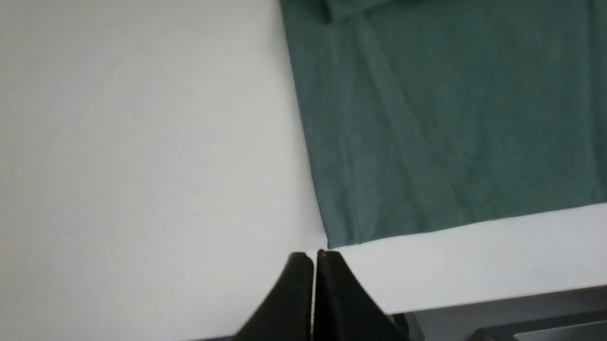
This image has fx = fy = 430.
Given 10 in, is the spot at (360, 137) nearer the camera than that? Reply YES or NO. YES
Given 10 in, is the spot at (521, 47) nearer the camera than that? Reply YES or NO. YES
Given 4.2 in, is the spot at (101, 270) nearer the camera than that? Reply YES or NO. NO
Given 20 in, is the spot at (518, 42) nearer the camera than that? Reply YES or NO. YES
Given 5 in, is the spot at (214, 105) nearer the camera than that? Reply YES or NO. NO
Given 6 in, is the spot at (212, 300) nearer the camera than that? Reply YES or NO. NO
